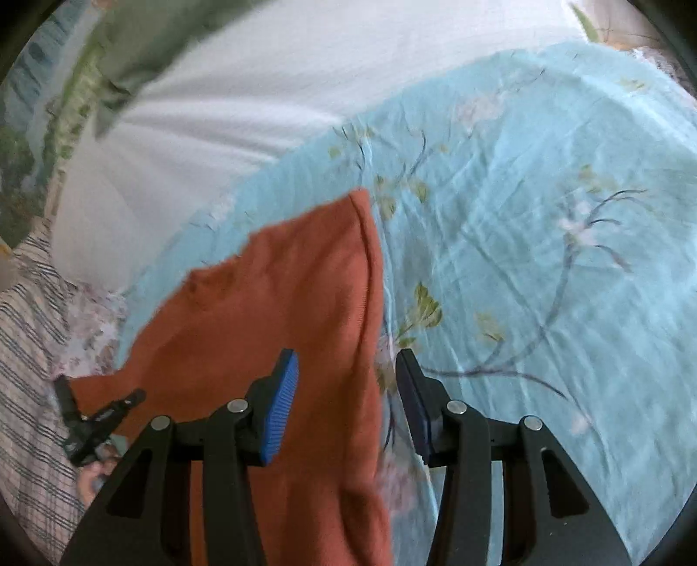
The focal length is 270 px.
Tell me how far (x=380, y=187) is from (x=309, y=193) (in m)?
0.102

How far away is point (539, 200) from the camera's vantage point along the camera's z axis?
0.144 m

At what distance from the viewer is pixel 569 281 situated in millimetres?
113

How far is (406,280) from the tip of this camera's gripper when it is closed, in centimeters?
8.0

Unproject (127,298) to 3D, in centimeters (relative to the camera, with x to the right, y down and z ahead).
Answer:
(-58.1, 3.2, 54.3)

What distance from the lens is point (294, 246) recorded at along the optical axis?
0.242 meters

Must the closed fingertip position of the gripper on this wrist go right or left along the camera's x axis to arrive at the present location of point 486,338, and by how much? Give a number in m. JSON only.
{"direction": "right", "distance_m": 0.077}

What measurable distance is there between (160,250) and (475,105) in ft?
2.037

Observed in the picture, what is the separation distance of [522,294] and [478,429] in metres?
0.100

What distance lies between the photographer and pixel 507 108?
0.189 meters

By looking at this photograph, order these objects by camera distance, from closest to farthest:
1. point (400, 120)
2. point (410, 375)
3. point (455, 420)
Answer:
point (455, 420) → point (410, 375) → point (400, 120)

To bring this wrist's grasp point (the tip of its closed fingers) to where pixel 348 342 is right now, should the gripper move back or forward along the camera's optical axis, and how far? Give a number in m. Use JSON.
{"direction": "forward", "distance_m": 0.038}

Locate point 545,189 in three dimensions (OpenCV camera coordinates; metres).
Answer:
(0.145, -0.070, 0.143)

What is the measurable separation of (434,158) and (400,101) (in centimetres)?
16.4

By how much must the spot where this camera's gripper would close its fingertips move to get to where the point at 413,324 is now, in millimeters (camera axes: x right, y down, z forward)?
(42, -13, 35)

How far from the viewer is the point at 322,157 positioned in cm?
32.1

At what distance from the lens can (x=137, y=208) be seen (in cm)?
39.4

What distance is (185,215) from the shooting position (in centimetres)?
43.7

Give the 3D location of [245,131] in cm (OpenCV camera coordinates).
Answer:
(-15.3, -24.3, 34.6)

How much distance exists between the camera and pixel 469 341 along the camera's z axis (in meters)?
0.137

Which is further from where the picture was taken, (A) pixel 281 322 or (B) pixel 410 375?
(A) pixel 281 322

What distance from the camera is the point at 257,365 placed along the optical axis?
8.42 inches

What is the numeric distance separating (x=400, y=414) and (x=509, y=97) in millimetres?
318

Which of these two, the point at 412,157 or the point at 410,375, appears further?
the point at 412,157

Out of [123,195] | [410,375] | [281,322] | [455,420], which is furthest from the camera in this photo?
[123,195]

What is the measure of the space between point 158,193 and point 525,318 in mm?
550
